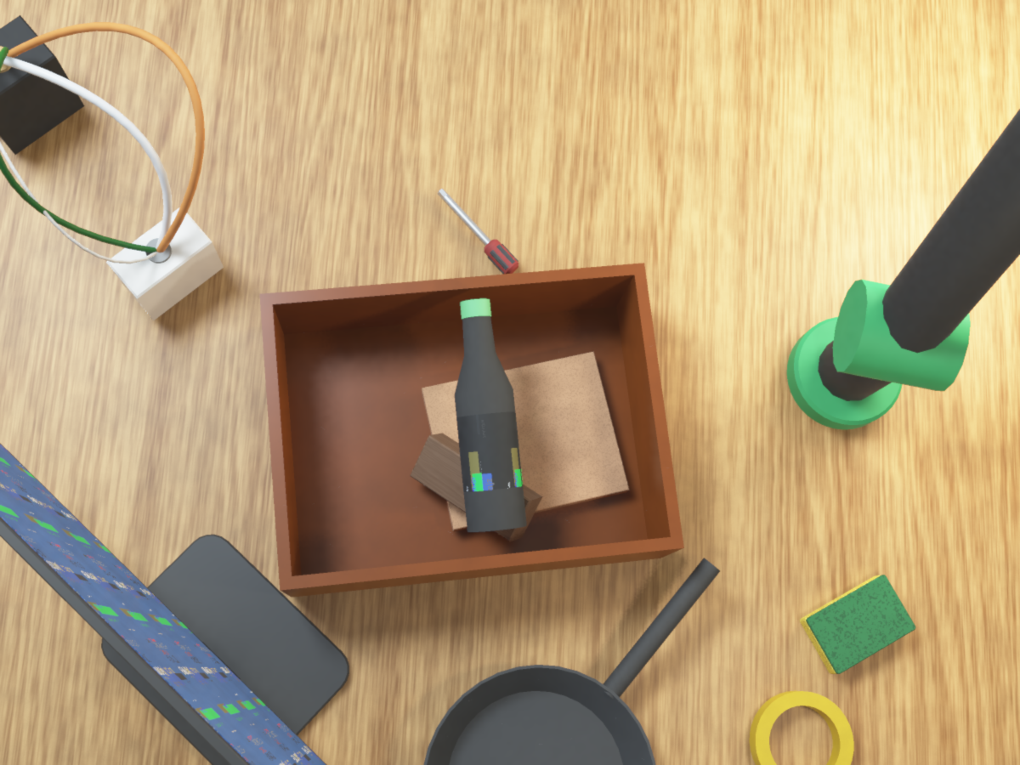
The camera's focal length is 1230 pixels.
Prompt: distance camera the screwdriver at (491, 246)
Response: 139 centimetres

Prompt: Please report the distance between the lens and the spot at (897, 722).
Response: 133 centimetres

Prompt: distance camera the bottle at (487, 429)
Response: 122 centimetres

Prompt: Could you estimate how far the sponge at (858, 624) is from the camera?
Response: 132 centimetres

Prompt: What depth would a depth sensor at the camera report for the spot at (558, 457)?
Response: 134 centimetres

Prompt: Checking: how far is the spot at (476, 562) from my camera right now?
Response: 121 centimetres

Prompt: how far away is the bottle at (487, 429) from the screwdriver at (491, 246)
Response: 27 centimetres

